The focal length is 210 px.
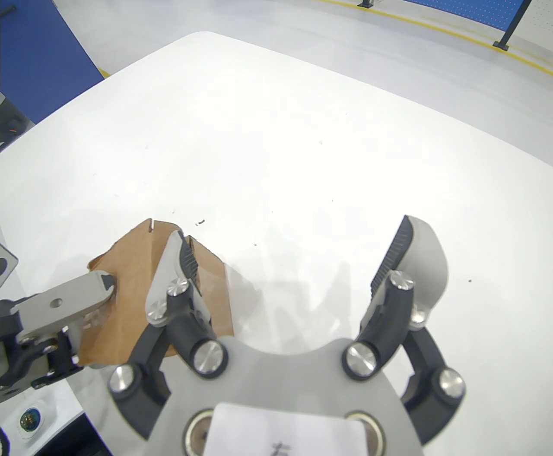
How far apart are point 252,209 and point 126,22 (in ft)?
13.293

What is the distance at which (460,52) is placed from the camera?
69.05 inches

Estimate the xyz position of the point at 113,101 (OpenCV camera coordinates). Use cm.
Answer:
(-35.6, -24.0, 39.0)

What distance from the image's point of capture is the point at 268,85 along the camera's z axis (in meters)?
0.395

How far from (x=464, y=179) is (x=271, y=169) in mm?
265

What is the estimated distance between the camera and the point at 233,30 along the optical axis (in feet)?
6.889

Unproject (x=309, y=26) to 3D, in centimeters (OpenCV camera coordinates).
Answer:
(22.4, -199.8, 207.0)

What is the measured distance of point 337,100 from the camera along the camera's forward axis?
368 millimetres

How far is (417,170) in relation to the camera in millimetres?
291

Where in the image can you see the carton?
(125, 294)

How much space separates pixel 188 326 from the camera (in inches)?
2.73

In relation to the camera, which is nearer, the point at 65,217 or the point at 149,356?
the point at 149,356

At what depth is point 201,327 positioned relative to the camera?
0.072 m

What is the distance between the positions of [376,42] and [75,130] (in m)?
2.447

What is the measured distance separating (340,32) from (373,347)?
8.952ft

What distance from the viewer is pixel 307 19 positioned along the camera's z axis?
2.169m

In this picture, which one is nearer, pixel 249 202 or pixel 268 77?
pixel 249 202

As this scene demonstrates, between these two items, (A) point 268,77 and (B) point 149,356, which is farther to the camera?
(A) point 268,77
